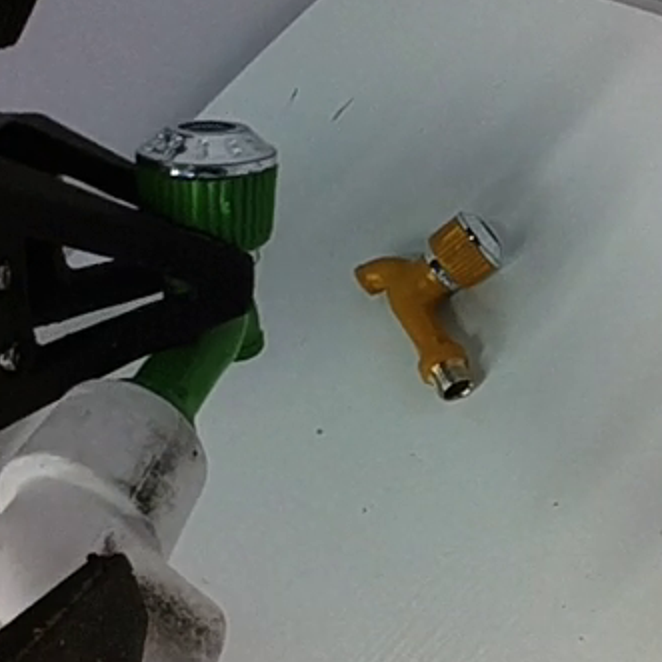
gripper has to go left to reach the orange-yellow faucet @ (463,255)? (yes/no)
no
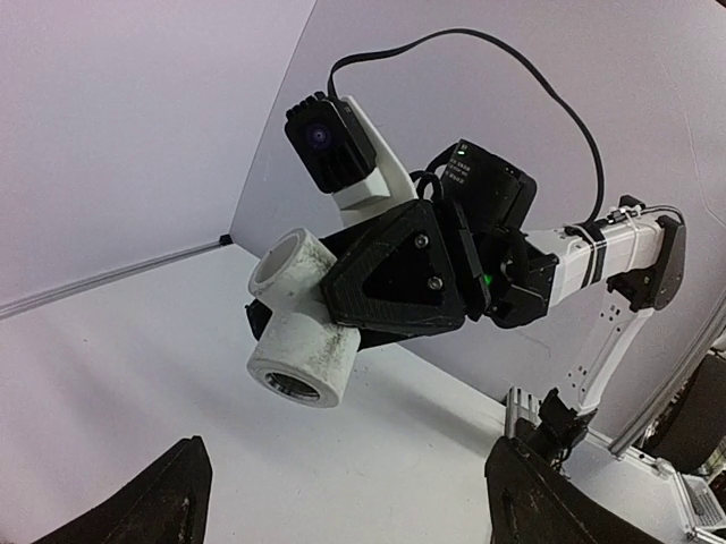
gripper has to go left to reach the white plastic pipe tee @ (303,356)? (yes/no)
yes
